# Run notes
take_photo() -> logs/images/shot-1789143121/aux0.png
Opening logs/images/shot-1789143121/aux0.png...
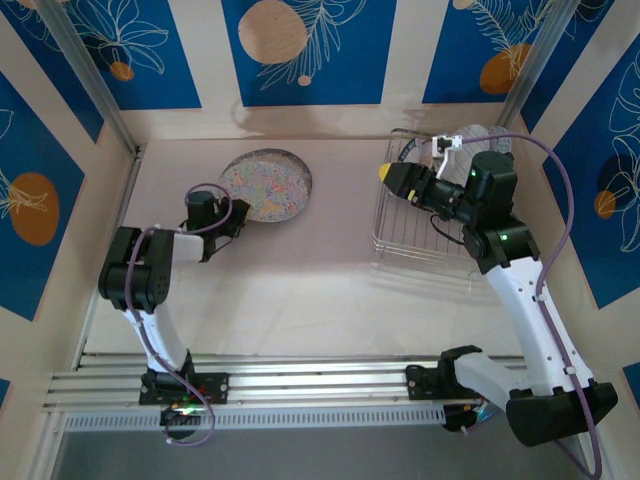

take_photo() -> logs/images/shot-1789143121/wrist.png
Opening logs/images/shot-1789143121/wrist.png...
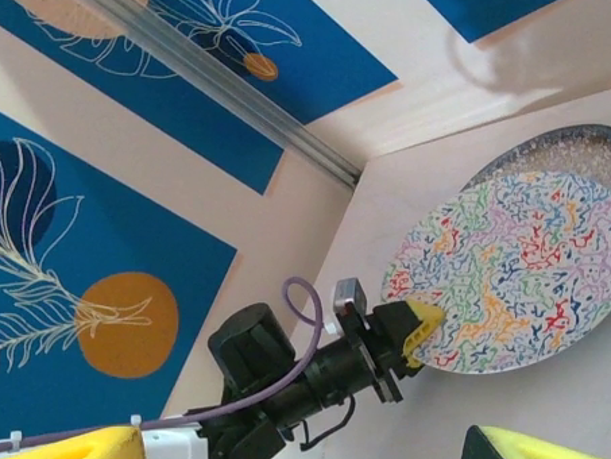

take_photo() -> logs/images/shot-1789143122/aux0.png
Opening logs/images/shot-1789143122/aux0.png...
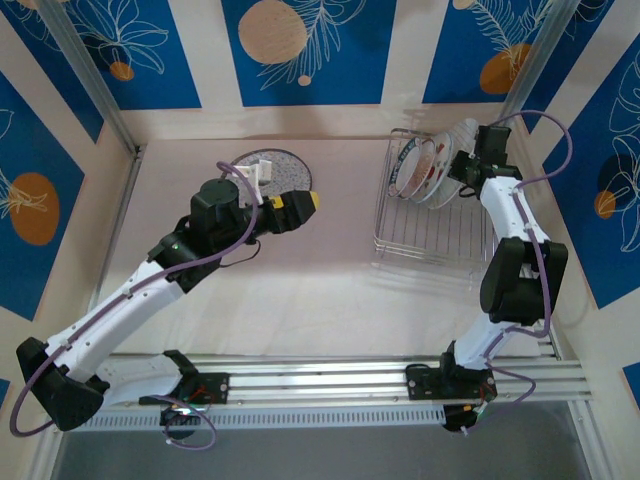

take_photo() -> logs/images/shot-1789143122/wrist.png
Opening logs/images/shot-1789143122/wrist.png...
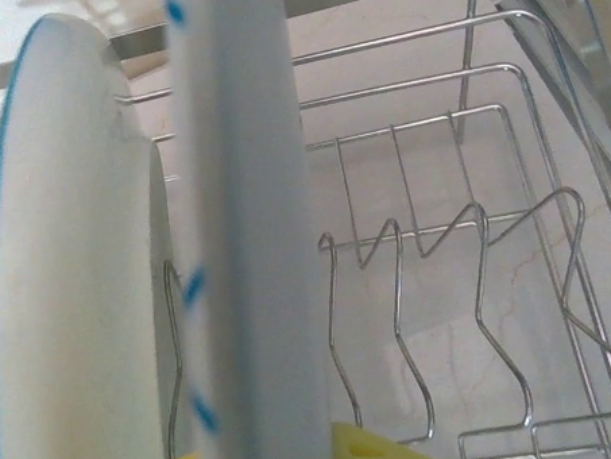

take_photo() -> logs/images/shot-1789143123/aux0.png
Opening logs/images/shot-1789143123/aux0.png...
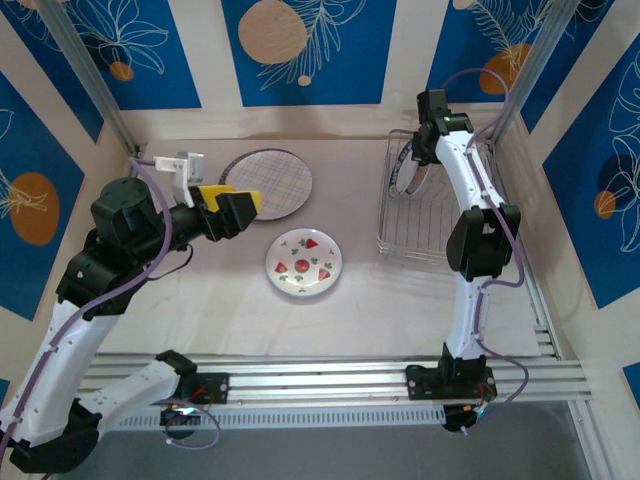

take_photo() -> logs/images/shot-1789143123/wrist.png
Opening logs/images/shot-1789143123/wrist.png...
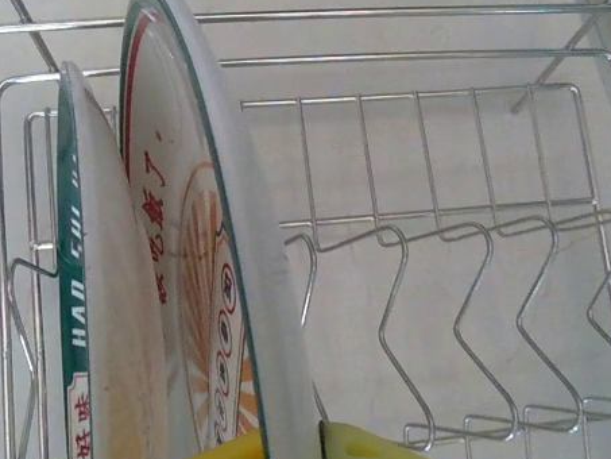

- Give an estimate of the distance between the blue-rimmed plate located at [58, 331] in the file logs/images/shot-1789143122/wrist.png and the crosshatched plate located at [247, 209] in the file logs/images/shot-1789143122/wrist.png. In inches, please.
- 1.9 inches
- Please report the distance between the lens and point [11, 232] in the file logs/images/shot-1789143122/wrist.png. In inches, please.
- 3.4 inches
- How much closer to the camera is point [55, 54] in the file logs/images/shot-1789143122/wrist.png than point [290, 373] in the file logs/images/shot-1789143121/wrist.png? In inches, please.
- 14.8 inches
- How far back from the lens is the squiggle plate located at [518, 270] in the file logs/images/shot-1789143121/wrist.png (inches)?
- 20.8 inches
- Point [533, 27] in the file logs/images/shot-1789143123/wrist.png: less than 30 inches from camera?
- Yes
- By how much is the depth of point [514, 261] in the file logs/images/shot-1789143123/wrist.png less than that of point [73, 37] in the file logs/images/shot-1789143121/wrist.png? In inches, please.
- 20.2 inches
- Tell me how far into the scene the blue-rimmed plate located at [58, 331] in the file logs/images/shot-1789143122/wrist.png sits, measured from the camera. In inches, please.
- 3.4 inches
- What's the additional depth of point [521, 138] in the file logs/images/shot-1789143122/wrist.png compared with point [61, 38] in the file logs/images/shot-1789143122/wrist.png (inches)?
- 6.9 inches
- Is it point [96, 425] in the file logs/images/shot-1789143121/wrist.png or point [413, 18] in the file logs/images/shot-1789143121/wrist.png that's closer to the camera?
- Point [413, 18] in the file logs/images/shot-1789143121/wrist.png
